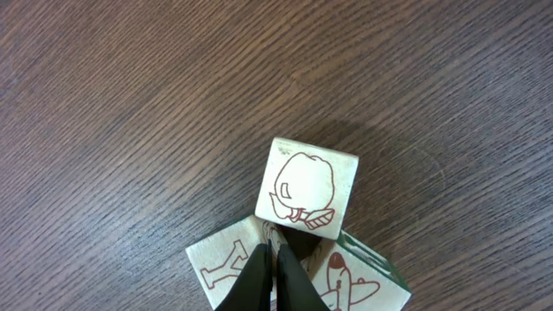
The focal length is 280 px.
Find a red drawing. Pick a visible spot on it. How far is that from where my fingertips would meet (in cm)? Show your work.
Where the fingertips would meet: at (273, 257), depth ≈ 9.5 cm
Red drawing: at (302, 197), depth ≈ 9.6 cm
Forward = object depth - fingertip depth = 9.6 - 9.5 = 0.1 cm
Right of the fingertips ≈ 1.0 cm
Down from the fingertips ≈ -2.0 cm
Distance = sqrt(forward^2 + right^2 + down^2) = sqrt(0.1^2 + 1.0^2 + (-2.0)^2) = 2.2 cm
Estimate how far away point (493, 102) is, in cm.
11.2
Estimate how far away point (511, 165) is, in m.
0.11
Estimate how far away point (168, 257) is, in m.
0.14
